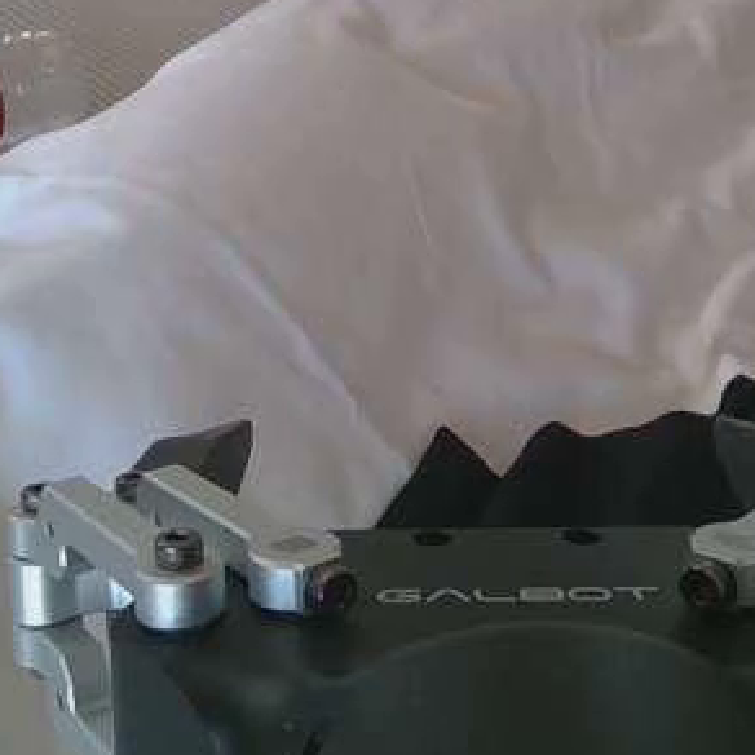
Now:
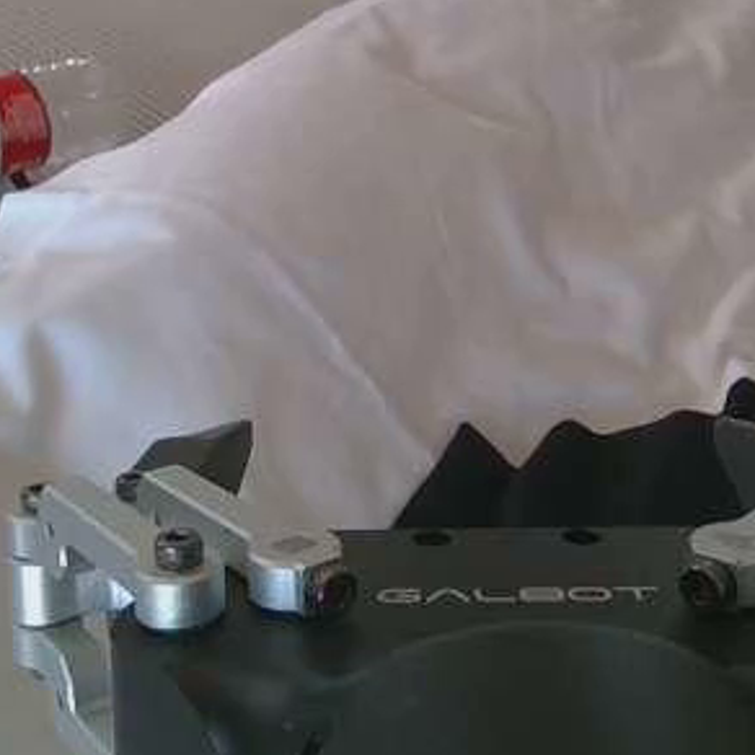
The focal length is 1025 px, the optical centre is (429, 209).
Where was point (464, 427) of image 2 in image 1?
[442, 432]
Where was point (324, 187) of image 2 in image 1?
[292, 171]
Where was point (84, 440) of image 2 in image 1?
[17, 453]
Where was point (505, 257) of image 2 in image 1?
[487, 246]
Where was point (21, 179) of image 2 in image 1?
out of view
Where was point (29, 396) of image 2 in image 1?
out of view
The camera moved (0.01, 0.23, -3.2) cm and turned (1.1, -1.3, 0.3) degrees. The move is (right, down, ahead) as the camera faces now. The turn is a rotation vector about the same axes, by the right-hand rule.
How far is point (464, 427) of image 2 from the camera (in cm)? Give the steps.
Same point in image 1: (442, 432)
Lens distortion: small
Corrected for the turn = (442, 432) rotated by (-1.1, 1.3, -0.3) degrees = (467, 453)
Disparity in y = 453 - 427 = 26 px
Pixels from centre = 453 - 209 = 244 px
Depth = (focal length × move down - pixels from centre × move ahead) / disparity = (1025 × 0.23 - 244 × (-3.2)) / 26 = (235.75 - (-780.8)) / 26 = 1016.55 / 26 = 39.1 cm
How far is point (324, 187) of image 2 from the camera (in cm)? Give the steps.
Same point in image 1: (292, 171)
Lens distortion: small
Corrected for the turn = (292, 171) rotated by (-1.1, 1.3, -0.3) degrees = (316, 191)
Disparity in x = 316 - 324 = -8 px, too small to triangulate
Estimated depth ≈ 42.5 cm
